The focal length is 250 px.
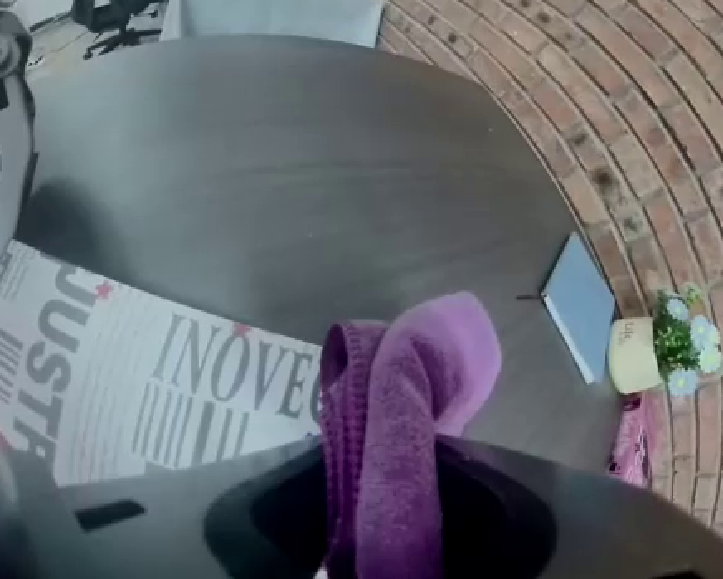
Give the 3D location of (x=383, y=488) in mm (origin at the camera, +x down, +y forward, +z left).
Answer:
(51, 53, -5)

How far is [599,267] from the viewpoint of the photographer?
36.6cm

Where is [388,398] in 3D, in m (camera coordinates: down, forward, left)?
(0.034, 0.073, -0.008)

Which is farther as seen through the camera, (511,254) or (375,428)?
(511,254)

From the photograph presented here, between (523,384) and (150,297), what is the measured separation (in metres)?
0.280

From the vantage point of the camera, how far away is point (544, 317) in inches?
9.53

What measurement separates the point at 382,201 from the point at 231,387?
0.178 m

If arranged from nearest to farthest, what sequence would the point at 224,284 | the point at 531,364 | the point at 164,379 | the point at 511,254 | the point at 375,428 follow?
1. the point at 375,428
2. the point at 164,379
3. the point at 224,284
4. the point at 531,364
5. the point at 511,254

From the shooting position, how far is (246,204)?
16.5 cm

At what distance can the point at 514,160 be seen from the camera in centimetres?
35.8

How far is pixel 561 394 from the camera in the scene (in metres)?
0.214

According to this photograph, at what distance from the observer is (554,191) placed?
389 mm

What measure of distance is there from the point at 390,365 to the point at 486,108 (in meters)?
0.555

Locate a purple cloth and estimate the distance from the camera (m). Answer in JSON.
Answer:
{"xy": [398, 415], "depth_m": 0.069}

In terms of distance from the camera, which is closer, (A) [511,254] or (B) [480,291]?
(B) [480,291]

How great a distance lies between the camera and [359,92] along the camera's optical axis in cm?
26.4

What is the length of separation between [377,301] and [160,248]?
0.481 ft

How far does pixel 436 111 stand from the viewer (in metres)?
0.315
